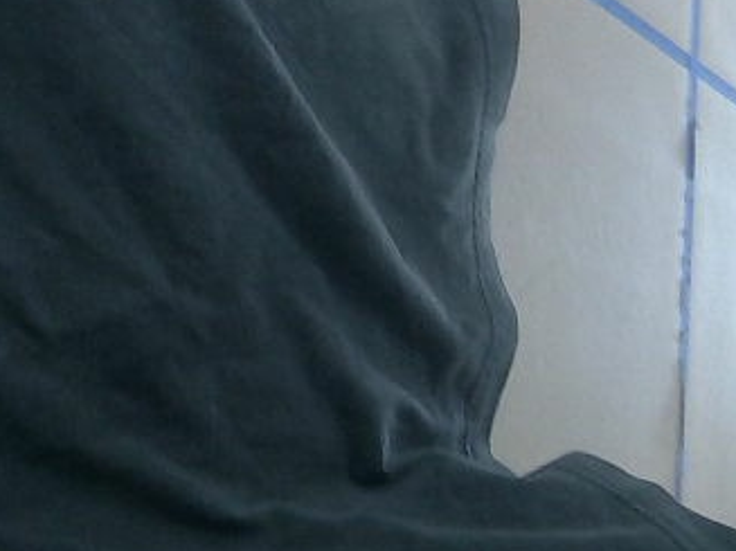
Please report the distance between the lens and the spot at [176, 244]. Approximately 14.6 in.
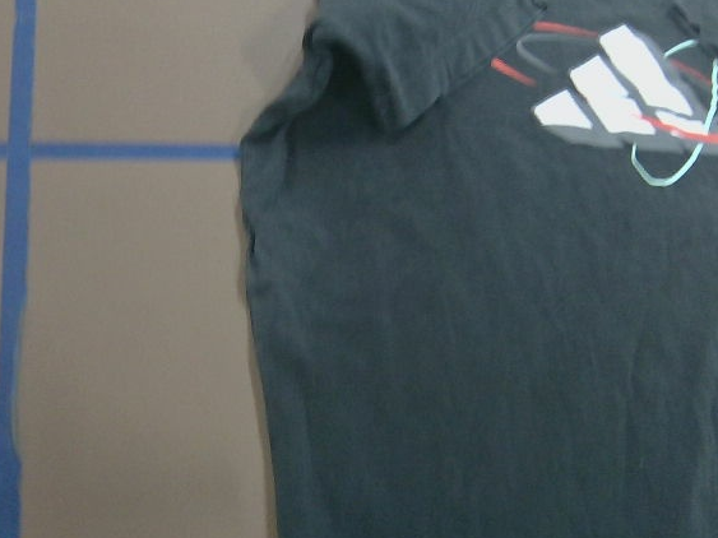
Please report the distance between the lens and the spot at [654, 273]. Approximately 13.4 in.
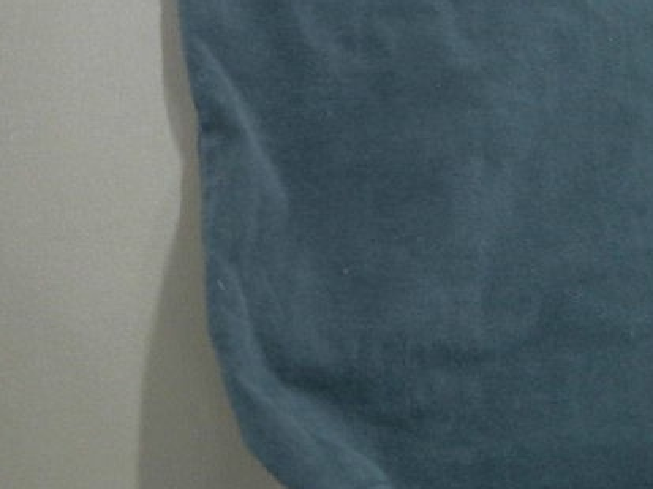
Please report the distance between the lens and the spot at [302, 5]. Approximately 8.0 in.
